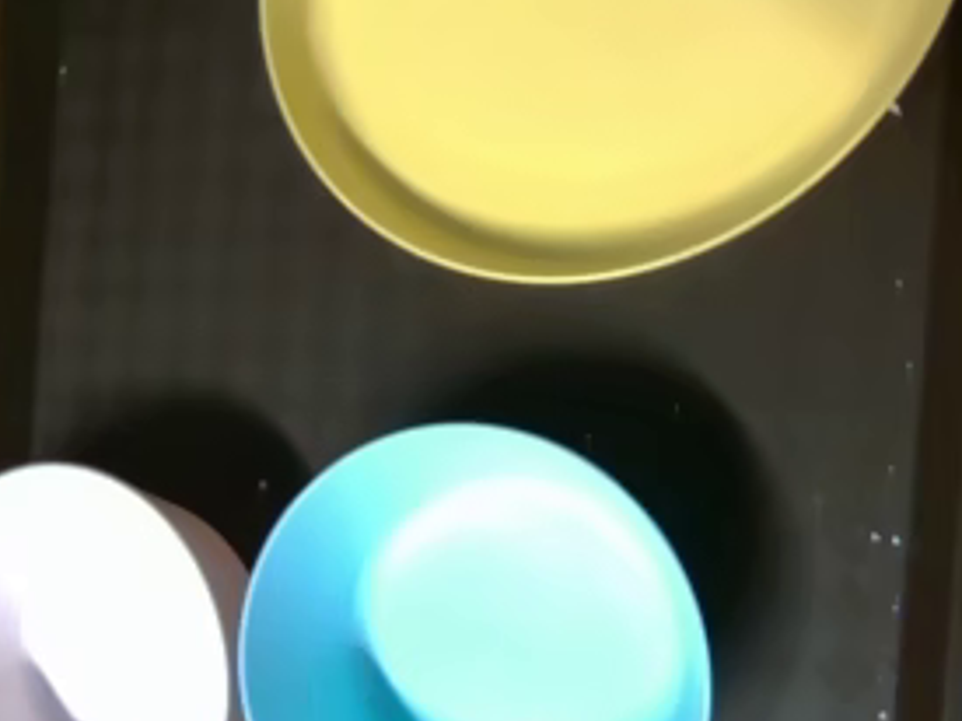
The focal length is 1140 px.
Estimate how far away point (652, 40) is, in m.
0.298
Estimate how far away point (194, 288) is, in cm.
36.2
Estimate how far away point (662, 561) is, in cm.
27.3
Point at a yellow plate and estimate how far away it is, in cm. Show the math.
Position in the image: (592, 50)
Edge pixels: (271, 73), (911, 73)
Size in the image = 911 − 271 = 640 px
Actual size ≈ 16.9 cm
Depth = focal length × actual size ÷ size in the image = 1140 × 16.9 ÷ 640 = 30.1 cm
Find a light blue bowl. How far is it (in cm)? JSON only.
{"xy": [477, 673], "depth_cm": 31.7}
